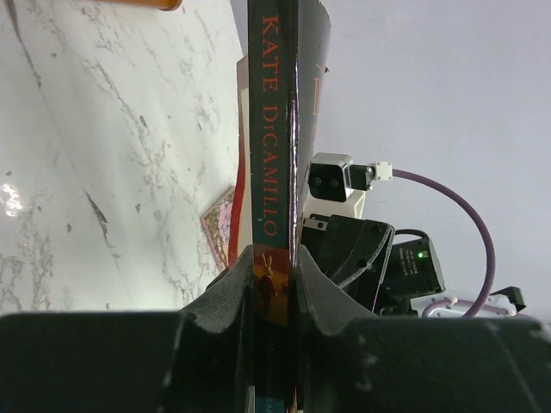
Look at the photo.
Relative to the spot at (473, 344), the spot at (71, 244) is further back by 24.0 centimetres.
The direct distance between the spot at (527, 58) and the spot at (105, 168) works out to 78.4 centimetres.
From the viewpoint of this photo, the spot at (105, 168) is 31.6 centimetres away.
The scene depth at the spot at (527, 58) is 66.2 centimetres.
In camera coordinates, the spot at (314, 382) has a depth of 6.2 centimetres.
The spot at (81, 124) lies at roughly 29.5 centimetres from the camera.
